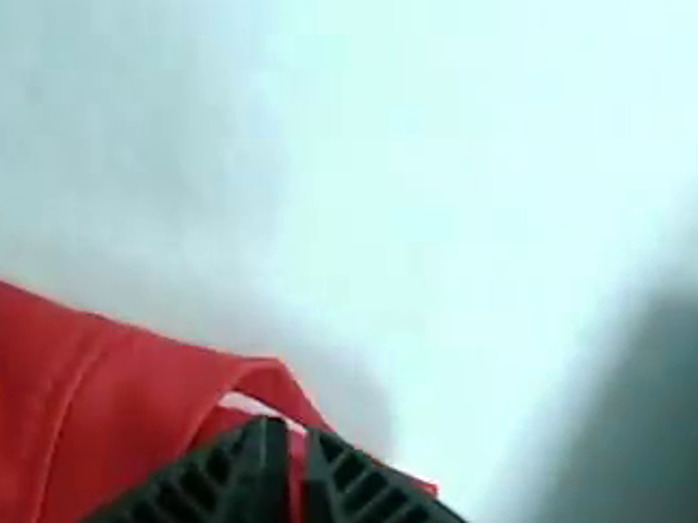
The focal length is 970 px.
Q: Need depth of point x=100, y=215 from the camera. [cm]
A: 16.1 cm
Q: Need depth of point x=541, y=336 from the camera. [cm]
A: 17.1 cm
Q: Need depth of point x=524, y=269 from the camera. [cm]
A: 17.1 cm
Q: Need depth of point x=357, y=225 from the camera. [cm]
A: 16.7 cm
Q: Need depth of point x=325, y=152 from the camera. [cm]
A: 16.6 cm
